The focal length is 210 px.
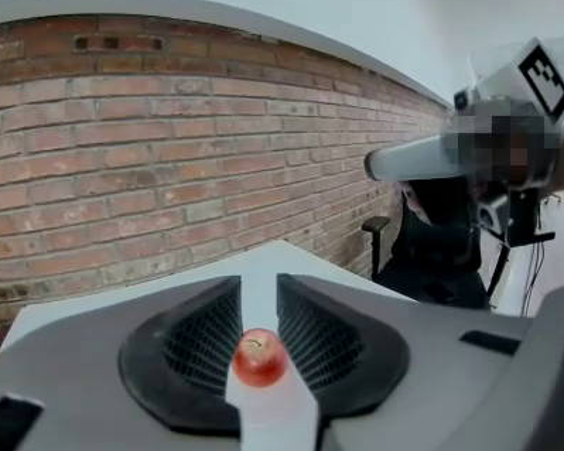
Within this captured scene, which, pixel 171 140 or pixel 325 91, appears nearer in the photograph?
pixel 171 140

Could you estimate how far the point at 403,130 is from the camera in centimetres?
125.9

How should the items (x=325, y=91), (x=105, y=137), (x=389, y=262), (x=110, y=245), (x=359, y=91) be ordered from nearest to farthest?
(x=105, y=137) < (x=110, y=245) < (x=325, y=91) < (x=359, y=91) < (x=389, y=262)

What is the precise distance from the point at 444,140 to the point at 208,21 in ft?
1.99

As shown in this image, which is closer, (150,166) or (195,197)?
(150,166)

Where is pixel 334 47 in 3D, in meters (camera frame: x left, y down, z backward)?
(-0.209, -0.630, -0.597)

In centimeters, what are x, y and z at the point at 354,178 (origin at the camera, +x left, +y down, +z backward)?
(-33.9, -20.8, -95.8)

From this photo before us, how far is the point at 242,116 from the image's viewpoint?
0.56m

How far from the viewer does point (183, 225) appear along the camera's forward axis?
53.4 centimetres

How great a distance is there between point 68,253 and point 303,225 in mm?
728

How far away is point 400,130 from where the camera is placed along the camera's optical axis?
122.5 cm

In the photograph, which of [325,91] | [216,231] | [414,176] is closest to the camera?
[414,176]

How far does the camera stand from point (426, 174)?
0.13 metres

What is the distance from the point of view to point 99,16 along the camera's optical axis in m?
0.24

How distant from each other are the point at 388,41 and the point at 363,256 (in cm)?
112.1

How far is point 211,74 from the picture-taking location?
0.46m

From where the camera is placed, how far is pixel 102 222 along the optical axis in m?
0.41

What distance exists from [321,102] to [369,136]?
0.39 meters

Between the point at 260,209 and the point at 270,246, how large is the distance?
0.406 feet

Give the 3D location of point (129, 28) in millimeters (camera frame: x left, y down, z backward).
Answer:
(366, -459, -295)

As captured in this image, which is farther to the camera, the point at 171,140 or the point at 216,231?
the point at 216,231

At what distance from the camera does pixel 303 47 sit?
61.9 cm

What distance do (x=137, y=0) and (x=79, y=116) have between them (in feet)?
0.95
